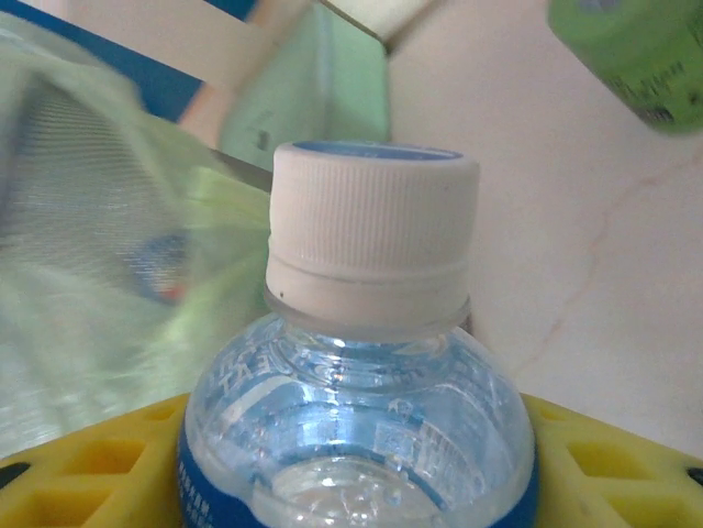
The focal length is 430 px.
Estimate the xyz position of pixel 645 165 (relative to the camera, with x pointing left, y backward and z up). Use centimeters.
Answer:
(-16.8, -24.3, 5.6)

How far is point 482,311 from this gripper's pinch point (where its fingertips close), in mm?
238

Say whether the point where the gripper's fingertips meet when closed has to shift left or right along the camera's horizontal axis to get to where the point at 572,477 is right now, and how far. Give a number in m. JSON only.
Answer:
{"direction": "right", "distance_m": 0.030}

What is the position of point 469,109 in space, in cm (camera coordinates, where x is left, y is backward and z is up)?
(-10.0, -35.9, 12.9)

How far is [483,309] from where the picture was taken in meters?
0.312

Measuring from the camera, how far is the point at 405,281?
0.066 m

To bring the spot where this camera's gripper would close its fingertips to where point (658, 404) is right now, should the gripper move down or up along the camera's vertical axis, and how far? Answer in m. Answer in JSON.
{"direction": "down", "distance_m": 0.038}

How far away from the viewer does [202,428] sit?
0.223 ft

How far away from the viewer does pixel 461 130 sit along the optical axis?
0.361 metres

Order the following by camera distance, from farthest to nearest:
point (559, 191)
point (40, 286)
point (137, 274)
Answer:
1. point (559, 191)
2. point (137, 274)
3. point (40, 286)

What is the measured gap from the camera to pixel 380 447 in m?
0.063

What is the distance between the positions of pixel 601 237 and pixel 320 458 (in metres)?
0.251

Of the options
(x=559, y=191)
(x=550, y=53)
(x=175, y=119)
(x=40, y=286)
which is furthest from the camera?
(x=175, y=119)

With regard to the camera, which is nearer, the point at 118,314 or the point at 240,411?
the point at 240,411

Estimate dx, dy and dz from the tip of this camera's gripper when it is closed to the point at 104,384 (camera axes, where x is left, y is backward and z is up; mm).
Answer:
(89, -59, -9)

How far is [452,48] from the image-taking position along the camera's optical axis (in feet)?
1.274

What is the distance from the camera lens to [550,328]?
27.0cm

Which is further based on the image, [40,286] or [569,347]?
[569,347]

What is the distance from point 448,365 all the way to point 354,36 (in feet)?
1.452

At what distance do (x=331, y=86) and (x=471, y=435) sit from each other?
37.9cm

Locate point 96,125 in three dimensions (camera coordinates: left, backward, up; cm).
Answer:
(9.9, -16.8, 5.4)

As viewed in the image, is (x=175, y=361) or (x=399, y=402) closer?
(x=399, y=402)

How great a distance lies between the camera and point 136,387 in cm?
16.0

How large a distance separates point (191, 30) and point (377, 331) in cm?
53.9

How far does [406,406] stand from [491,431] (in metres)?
0.015

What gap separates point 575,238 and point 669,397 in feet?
0.330

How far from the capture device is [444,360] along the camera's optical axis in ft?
0.246
